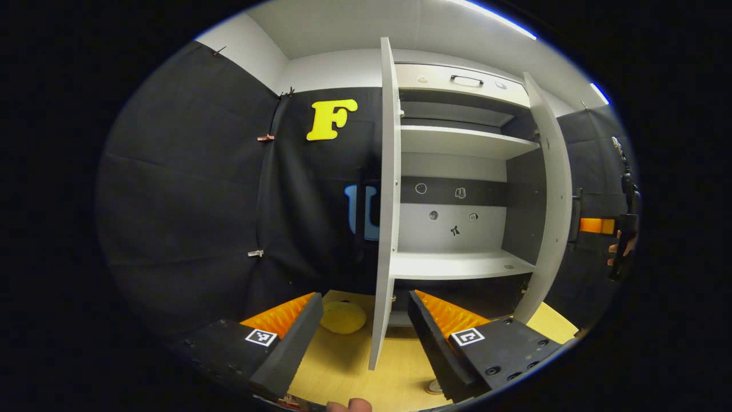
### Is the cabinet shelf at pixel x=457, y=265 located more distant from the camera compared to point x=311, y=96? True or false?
False

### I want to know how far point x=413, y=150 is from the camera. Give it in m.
Approx. 0.696 m

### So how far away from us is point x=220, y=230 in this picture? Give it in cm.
Approx. 63.8 cm

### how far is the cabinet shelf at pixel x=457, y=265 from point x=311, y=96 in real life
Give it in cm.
Approx. 128.5 cm

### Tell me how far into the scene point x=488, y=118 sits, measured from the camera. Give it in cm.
Approx. 54.9 cm

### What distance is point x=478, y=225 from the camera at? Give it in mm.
Approx. 704 mm

